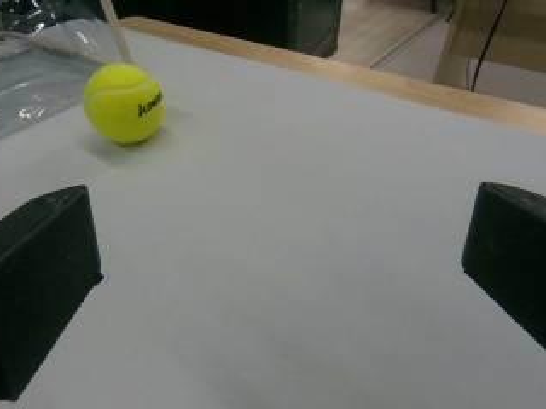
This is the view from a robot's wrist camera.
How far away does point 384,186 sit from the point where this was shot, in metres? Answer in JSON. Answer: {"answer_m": 0.287}
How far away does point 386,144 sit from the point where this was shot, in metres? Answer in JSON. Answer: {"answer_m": 0.329}
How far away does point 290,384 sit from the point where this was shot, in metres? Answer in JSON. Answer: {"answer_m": 0.177}
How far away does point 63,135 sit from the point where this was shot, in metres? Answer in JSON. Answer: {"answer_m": 0.339}
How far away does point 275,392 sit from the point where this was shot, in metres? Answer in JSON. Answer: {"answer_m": 0.174}
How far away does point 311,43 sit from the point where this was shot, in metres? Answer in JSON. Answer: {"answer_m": 1.860}
